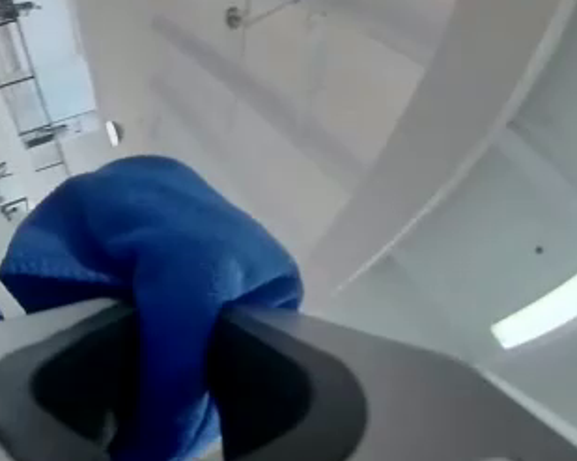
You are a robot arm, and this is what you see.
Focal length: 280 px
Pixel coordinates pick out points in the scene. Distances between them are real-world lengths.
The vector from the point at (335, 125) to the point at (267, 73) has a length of 0.87 metres.
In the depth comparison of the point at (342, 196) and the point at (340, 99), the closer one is the point at (340, 99).
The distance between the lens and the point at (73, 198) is 0.09 metres.
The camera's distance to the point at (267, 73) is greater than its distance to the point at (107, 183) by 2.51 metres.
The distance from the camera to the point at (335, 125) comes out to 2.51 metres.
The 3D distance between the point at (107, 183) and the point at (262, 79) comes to 3.01 metres.
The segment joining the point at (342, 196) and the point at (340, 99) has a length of 0.92 metres.
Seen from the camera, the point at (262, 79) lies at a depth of 2.69 metres.
